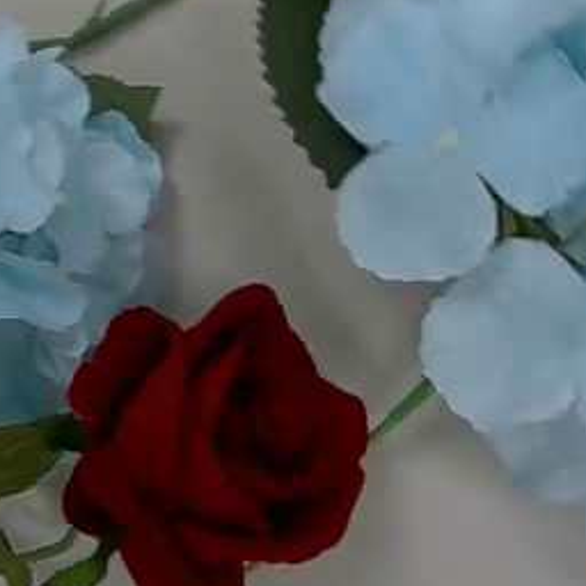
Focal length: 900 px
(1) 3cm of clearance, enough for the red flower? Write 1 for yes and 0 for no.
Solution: 0
